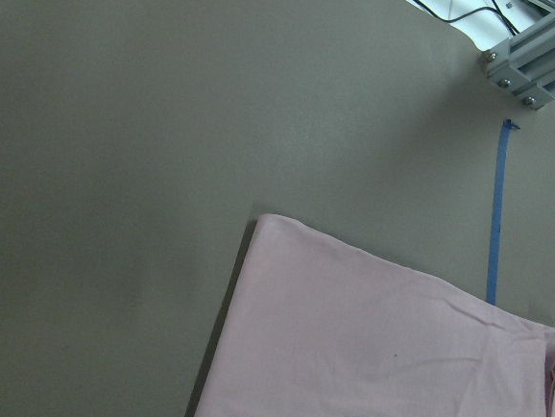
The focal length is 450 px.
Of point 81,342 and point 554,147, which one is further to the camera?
point 554,147

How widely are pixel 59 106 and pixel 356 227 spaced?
0.19 metres

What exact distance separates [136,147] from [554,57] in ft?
1.11

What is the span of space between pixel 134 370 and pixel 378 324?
0.15 meters

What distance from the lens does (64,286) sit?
21.2 centimetres

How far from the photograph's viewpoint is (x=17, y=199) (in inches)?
8.36

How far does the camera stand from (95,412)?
20.4cm

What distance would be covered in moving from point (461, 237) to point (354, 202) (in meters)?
0.10

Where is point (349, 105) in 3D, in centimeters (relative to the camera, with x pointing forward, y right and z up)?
(32.4, 5.2, 7.5)

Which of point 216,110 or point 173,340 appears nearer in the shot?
point 173,340

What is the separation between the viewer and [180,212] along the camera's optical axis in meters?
0.25

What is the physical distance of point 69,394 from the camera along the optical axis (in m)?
0.20

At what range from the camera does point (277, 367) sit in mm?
248

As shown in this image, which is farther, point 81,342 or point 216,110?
point 216,110

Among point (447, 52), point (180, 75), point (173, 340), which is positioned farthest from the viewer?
point (447, 52)

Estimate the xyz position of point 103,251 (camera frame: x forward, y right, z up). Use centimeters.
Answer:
(22.4, -8.8, -2.2)

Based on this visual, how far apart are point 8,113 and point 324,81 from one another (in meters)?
0.20

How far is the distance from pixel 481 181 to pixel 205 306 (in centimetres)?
25.1

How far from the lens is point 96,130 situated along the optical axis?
0.24 meters

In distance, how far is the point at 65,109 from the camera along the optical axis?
0.23 meters

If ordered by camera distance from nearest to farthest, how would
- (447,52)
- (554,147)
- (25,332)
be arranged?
(25,332)
(447,52)
(554,147)

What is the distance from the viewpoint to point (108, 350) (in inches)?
8.40

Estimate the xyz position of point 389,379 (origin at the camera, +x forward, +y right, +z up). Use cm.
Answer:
(27.8, 6.9, -10.5)
